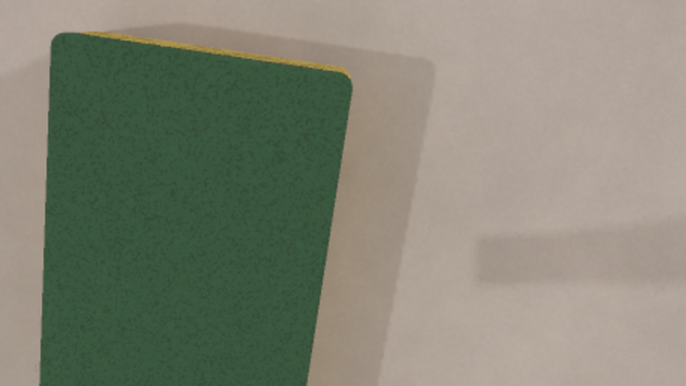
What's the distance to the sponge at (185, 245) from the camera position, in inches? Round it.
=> 7 inches
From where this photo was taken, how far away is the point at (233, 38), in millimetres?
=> 186 millimetres
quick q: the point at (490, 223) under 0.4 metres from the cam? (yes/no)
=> Yes
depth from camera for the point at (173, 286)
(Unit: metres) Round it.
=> 0.17 metres
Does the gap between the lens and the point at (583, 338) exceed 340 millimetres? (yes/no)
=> No
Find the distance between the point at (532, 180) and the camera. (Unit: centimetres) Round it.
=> 20 centimetres
